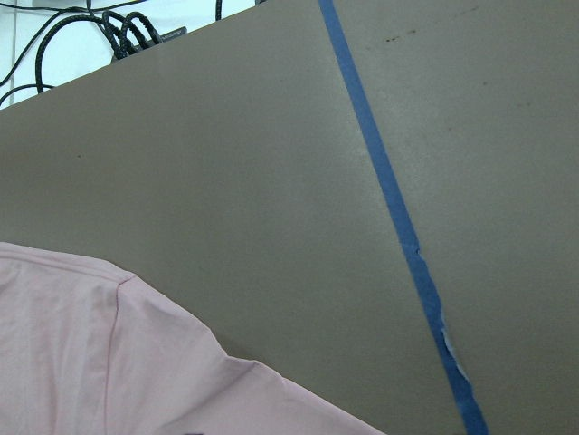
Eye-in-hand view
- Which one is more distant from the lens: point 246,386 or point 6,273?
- Point 6,273
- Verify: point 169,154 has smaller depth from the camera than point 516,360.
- No
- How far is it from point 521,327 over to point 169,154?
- 24.9 centimeters
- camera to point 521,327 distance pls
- 21.3 centimeters
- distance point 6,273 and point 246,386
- 20.2 centimeters
